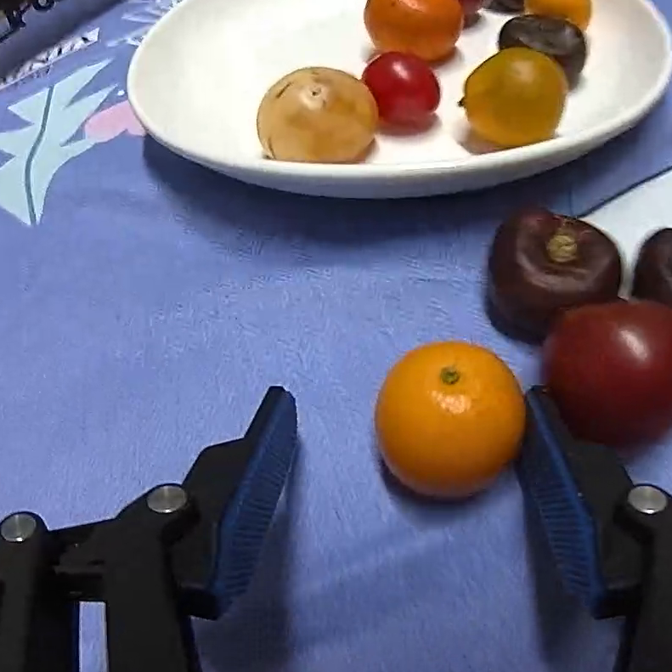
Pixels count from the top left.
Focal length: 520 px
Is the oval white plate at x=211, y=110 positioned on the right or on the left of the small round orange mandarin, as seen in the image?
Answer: Left.
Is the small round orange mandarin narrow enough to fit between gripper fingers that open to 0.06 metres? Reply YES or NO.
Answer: YES.
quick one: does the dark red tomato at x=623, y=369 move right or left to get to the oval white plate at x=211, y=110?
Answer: Left.
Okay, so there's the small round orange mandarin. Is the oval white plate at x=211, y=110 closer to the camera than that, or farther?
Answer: Farther.
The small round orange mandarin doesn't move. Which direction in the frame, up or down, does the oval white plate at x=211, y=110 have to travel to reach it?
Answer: Down.
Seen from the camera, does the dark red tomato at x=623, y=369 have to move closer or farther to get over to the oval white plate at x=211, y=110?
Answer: Farther.
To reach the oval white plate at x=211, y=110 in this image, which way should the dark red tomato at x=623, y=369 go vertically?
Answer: Up.
